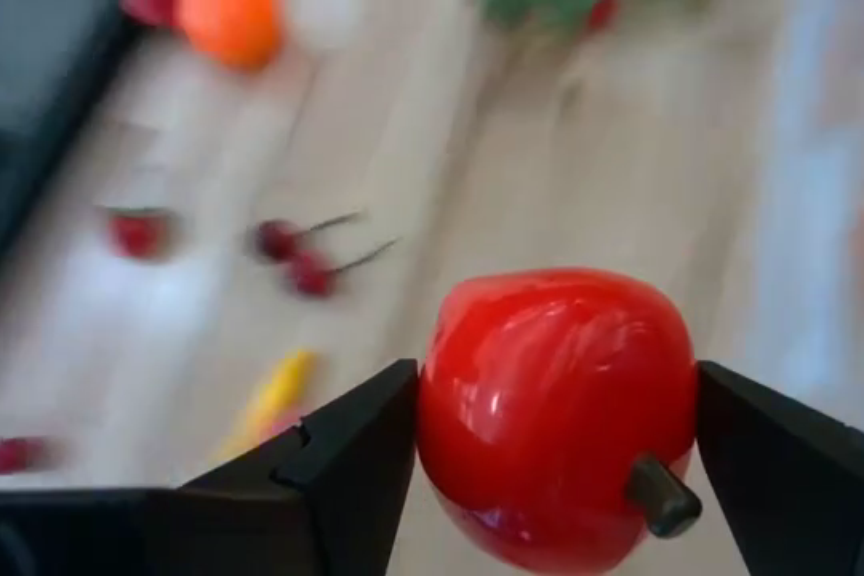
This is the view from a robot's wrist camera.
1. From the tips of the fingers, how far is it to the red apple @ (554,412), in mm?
about 28 mm
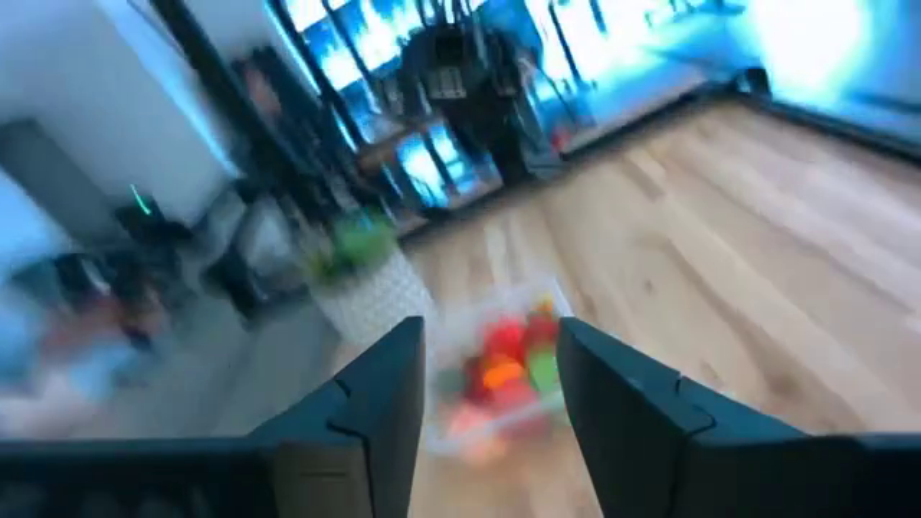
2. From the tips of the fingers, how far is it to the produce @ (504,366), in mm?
about 325 mm
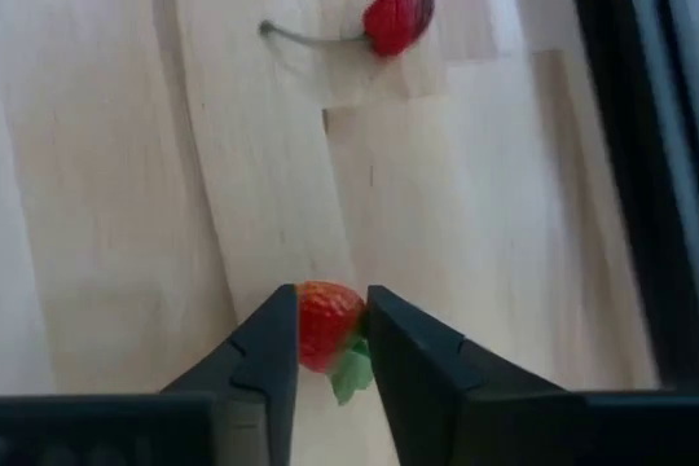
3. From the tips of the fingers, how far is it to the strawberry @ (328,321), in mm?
about 7 mm
